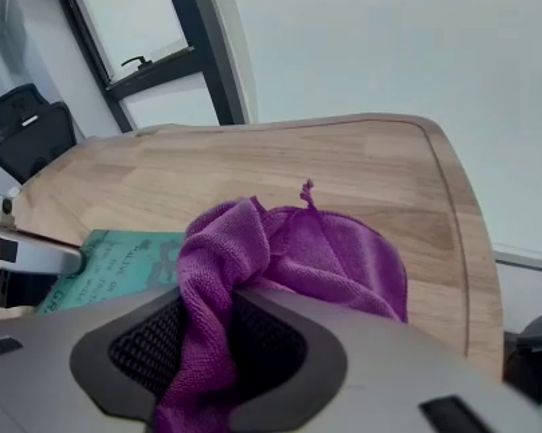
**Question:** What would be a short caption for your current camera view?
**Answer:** Gripper holding a purple cloth

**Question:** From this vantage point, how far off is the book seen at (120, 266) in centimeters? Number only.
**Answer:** 13.8

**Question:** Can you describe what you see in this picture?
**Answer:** My gripper is holding a purple cloth over a wooden table, with a teal book-like item on the left and a black chair and a dark-framed window or door in the background.

